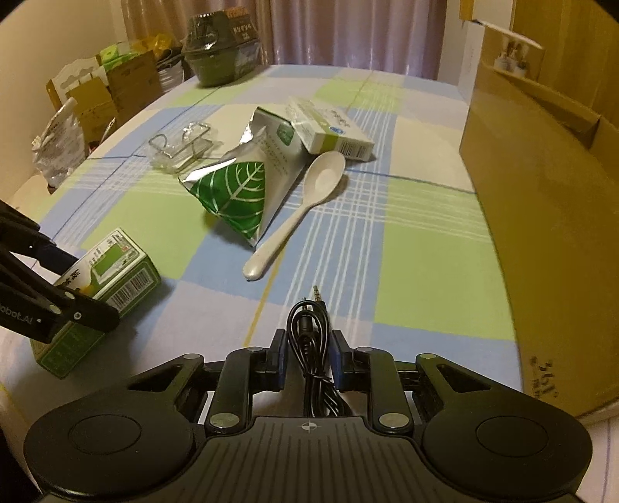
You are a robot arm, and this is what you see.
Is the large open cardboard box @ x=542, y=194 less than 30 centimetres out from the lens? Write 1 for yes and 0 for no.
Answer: 1
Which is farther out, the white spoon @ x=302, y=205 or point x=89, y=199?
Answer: Point x=89, y=199
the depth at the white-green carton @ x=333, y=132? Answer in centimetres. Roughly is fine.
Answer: 27 centimetres
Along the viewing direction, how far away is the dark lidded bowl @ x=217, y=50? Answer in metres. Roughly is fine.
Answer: 0.43 metres
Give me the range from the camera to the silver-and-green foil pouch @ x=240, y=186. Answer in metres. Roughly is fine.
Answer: 0.22 metres
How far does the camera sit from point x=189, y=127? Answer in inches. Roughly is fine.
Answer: 12 inches
